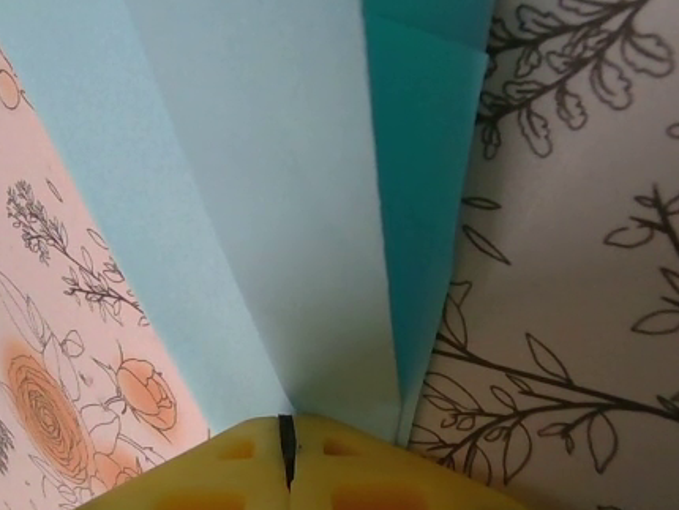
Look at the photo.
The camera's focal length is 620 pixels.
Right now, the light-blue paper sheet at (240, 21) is 63 millimeters from the gripper tips.
